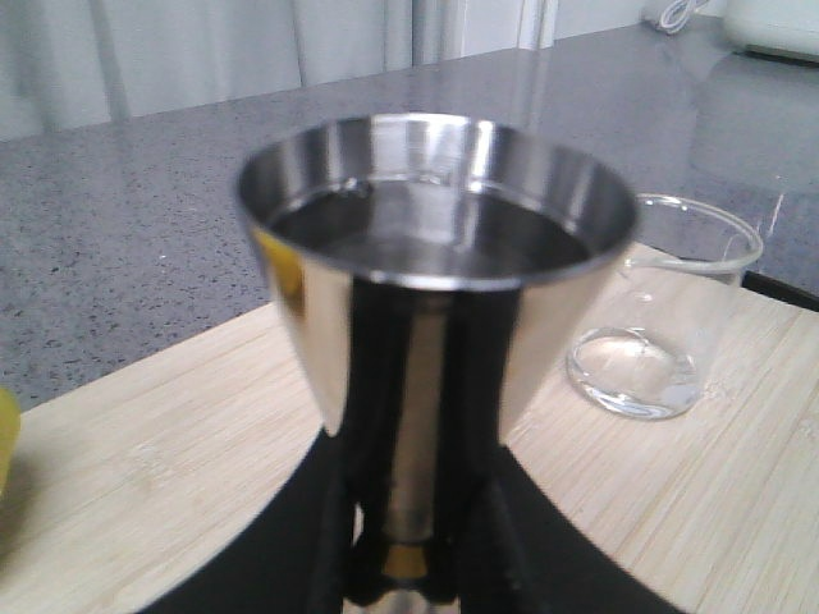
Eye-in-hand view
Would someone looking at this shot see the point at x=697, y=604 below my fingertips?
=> yes
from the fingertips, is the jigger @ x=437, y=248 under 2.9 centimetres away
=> no
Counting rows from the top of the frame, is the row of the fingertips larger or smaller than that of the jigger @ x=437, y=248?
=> larger
